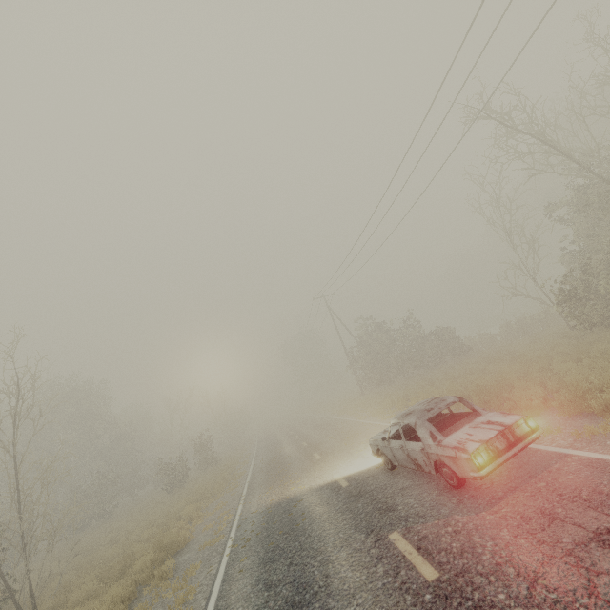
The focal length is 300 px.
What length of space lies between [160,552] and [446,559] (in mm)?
10433

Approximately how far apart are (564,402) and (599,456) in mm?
2525

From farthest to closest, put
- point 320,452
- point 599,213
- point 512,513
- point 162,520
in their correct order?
point 162,520 > point 320,452 > point 599,213 > point 512,513

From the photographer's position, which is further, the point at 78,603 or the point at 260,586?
the point at 78,603

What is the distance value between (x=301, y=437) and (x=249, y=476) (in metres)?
5.72

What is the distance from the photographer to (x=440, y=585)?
12.7 ft

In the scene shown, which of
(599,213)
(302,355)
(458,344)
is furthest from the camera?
(302,355)

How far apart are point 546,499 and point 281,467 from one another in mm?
12773

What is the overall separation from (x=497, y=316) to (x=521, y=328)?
32864 millimetres

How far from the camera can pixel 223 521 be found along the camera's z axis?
11.5 metres

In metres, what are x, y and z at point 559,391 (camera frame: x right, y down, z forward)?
(7.10, 2.41, 8.53)

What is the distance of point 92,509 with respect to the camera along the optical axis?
2439 centimetres

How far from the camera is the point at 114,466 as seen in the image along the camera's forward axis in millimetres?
28781

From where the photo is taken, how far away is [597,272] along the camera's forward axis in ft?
43.6

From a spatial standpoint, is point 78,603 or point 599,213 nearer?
point 78,603

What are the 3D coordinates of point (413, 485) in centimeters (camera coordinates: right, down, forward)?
(245, 409, 691)

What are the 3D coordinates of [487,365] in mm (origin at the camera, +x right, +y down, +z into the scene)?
(10426, 3457, 17422)

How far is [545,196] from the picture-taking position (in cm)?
3238

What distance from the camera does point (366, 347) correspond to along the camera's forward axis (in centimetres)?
3231

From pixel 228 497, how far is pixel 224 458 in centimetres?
1620

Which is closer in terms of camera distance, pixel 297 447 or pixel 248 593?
pixel 248 593

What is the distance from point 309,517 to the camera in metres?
7.79
